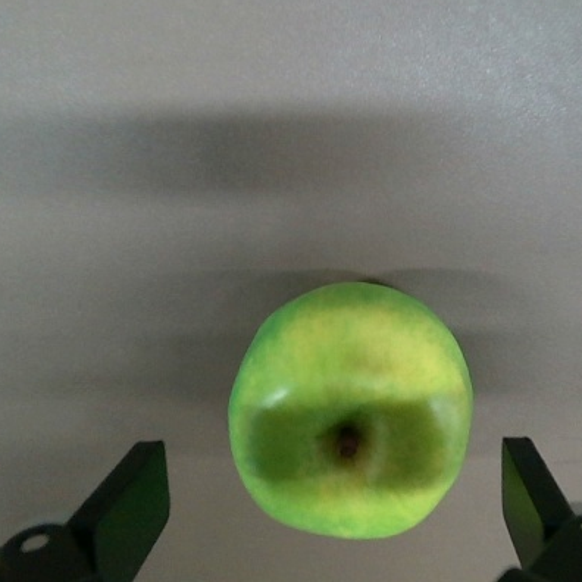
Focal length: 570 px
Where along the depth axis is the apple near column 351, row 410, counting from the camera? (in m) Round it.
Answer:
0.16 m, roughly.
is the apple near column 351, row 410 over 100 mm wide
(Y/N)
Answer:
N
